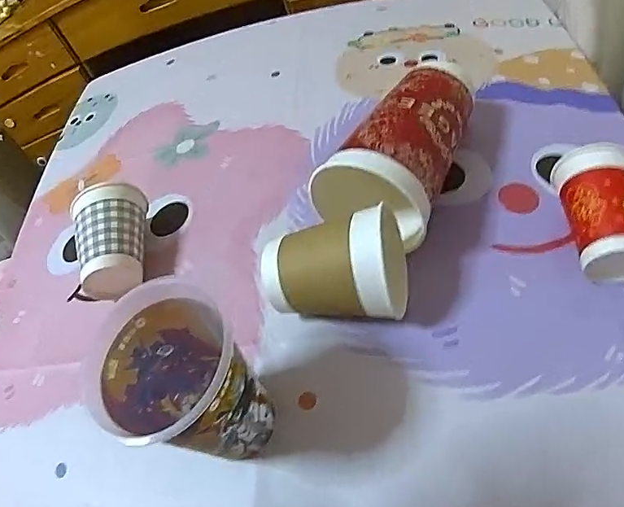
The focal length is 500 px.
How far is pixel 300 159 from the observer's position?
0.588 meters

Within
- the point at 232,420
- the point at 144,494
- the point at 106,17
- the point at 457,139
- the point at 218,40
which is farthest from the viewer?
the point at 106,17

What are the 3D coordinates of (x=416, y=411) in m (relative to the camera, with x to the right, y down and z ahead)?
(0.084, 0.124, 0.381)

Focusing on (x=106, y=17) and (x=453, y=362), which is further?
(x=106, y=17)

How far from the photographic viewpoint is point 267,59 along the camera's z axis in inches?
29.21

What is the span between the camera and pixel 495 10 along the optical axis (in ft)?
2.356

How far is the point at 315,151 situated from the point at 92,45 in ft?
3.875

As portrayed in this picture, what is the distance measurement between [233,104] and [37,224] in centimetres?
32.5

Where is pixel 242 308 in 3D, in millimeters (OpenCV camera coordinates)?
(-68, 53, 484)

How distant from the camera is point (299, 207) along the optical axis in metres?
0.543

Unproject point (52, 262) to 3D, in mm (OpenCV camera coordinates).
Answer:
(-338, -5, 599)

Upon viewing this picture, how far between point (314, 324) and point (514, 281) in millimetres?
186

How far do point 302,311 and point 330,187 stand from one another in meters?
0.110

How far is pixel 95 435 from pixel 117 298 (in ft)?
0.488

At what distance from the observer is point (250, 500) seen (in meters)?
0.370

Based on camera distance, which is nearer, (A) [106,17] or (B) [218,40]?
(B) [218,40]

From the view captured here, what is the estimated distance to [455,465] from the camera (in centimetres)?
34.8

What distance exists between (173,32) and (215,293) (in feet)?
3.895

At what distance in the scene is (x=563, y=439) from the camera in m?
0.338

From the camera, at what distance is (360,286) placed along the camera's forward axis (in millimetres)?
375

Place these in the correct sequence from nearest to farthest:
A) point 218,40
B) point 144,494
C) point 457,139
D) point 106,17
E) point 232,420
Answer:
point 232,420, point 144,494, point 457,139, point 218,40, point 106,17

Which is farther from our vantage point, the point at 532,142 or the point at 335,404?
the point at 532,142

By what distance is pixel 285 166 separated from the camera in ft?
1.922
